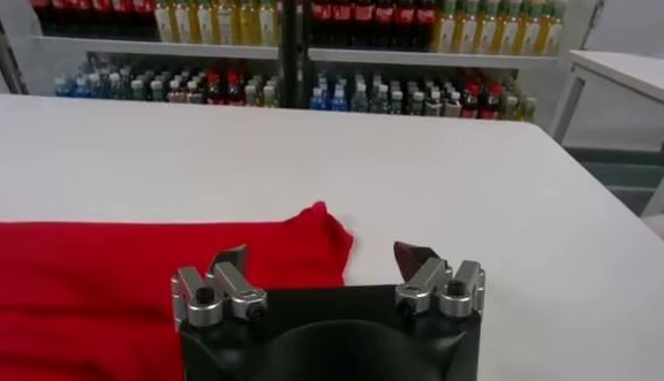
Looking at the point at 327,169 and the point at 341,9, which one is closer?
the point at 327,169

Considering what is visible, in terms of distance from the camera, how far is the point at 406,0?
1288 mm

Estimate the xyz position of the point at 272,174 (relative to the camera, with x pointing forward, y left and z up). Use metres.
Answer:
(0.481, 0.075, 0.020)

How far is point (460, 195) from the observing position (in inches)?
18.14

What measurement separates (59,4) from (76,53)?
0.280 meters

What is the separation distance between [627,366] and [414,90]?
1302 millimetres

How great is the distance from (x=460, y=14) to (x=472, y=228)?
1136mm

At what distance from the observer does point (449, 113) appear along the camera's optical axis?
1442 mm

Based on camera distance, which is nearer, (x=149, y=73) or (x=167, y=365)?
(x=167, y=365)

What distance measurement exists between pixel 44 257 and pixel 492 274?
40.8 cm

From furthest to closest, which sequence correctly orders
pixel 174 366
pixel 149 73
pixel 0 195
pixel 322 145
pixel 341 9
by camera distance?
pixel 149 73 > pixel 341 9 > pixel 322 145 > pixel 0 195 > pixel 174 366

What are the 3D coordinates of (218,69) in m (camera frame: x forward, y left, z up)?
(1.504, 0.446, 0.475)

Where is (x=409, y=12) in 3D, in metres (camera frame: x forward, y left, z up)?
(1.298, -0.263, 0.604)

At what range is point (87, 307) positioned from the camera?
0.978 feet

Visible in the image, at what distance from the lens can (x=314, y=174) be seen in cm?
48.5

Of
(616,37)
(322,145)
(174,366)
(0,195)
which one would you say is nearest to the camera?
(174,366)

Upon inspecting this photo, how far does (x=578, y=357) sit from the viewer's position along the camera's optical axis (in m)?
0.279

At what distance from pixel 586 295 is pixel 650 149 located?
251.3cm

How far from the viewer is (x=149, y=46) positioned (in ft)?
4.370

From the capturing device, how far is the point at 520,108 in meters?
1.430

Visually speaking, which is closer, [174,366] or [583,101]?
[174,366]

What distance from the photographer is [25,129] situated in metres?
0.555

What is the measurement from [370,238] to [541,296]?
0.159 meters
